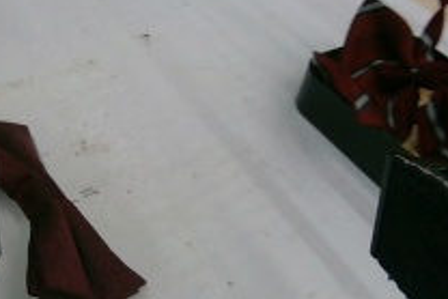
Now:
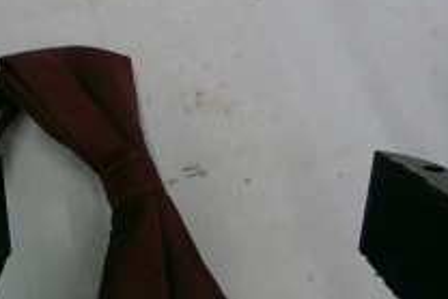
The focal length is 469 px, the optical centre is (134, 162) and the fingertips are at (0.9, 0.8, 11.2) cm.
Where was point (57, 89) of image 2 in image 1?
out of view
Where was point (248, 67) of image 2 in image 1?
[116, 120]
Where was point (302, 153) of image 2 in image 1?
[165, 166]
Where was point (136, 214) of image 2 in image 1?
[47, 213]
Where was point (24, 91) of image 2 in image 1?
out of view
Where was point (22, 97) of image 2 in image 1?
out of view
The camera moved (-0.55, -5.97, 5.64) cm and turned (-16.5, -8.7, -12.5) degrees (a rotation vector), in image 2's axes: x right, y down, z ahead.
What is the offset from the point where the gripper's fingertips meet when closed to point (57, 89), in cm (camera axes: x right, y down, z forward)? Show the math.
Match in image 1: out of view, so can't triangulate
Depth by eye ≈ 16.8 cm
Right of the camera = (x - centre x) × depth / focal length = (57 - 134) × 16.8 / 469 = -2.8 cm
Down from the camera = (y - centre y) × depth / focal length = (89 - 162) × 16.8 / 469 = -2.6 cm
From the fingertips = (right, down, depth) - fingertips = (-2.8, -2.6, 16.8) - (0.9, 0.8, 11.2) = (-3.7, -3.4, 5.6) cm
Between the fingers? no
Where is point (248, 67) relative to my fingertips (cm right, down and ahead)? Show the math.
Match in image 1: (116, 120)
Lens distortion: small
Without the rotation = (116, 120) rotated by (16.5, 8.7, 12.5) degrees = (215, -19)
Shift in y = -19 - 67 = -86 px
Pixels from centre = -19 - 162 = -181 px
Depth = (focal length × move down - pixels from centre × move ahead) / shift = (469 × (-5.97) - (-181) × 5.64) / (-86) = (-2799.93 - (-1020.84)) / (-86) = -1779.09 / (-86) = 20.7 cm
Right of the camera = (x - centre x) × depth / focal length = (248 - 134) × 20.7 / 469 = 5.0 cm
Down from the camera = (y - centre y) × depth / focal length = (67 - 162) × 20.7 / 469 = -4.2 cm
From the fingertips = (right, down, depth) - fingertips = (5.0, -4.2, 20.7) - (0.9, 0.8, 11.2) = (4.1, -5.0, 9.5) cm
Between the fingers? no
